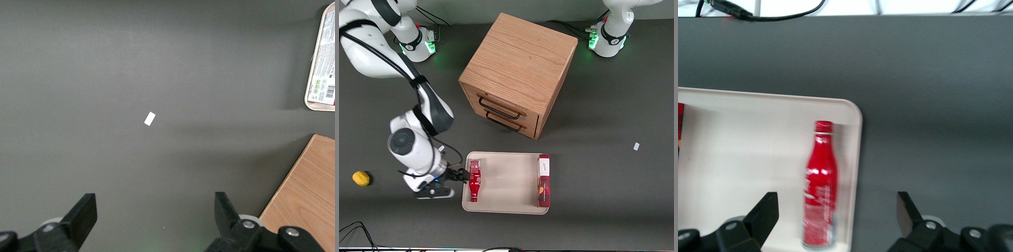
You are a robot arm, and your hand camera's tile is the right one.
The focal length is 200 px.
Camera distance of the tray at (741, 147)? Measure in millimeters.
364 millimeters

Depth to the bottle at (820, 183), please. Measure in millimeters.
309 millimeters

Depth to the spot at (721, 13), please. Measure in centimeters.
39.5 centimeters

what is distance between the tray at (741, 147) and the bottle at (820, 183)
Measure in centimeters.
16.9 centimeters

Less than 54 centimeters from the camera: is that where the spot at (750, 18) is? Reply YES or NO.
YES

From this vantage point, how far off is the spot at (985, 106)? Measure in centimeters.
33.1 centimeters

